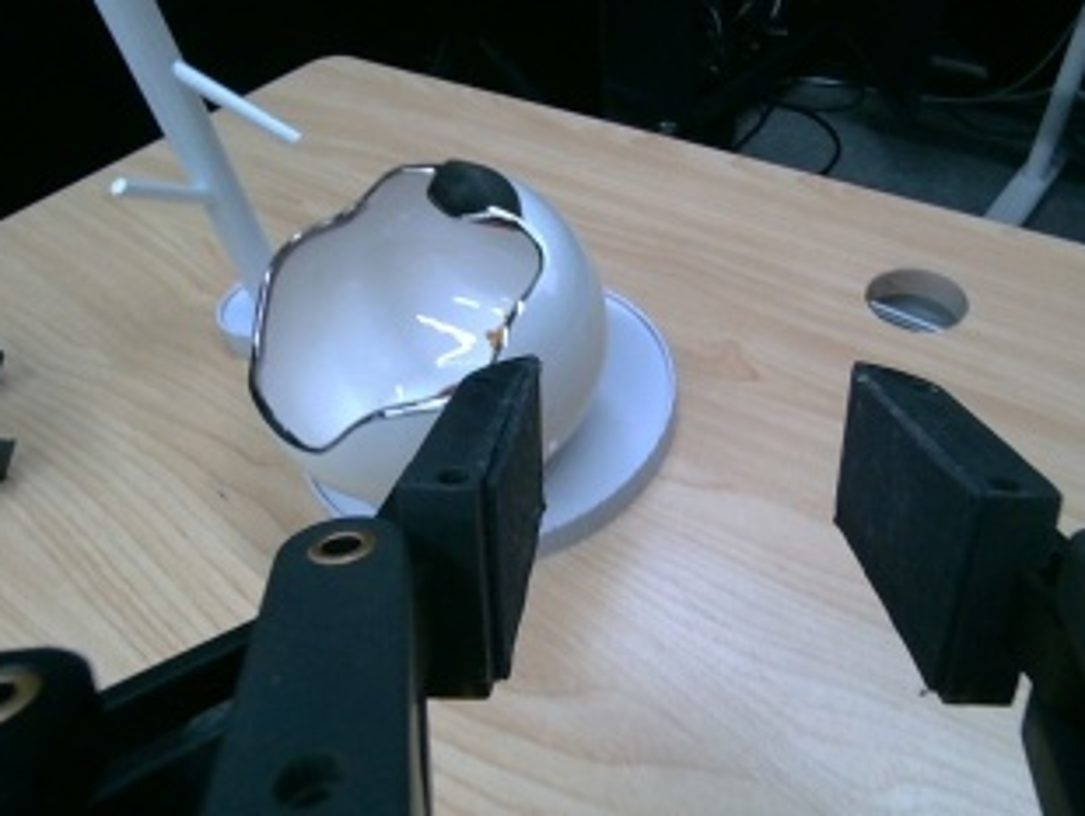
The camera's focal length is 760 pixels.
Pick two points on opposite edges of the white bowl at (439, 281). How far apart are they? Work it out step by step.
Physical size ≈ 13.4 cm
Opposite edges: (250, 375), (597, 278)
Size in pixels = √((597 − 250)² + (375 − 278)²) = 360 px
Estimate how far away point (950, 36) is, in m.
1.824
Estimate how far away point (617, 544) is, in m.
0.297
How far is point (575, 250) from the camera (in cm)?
26.7
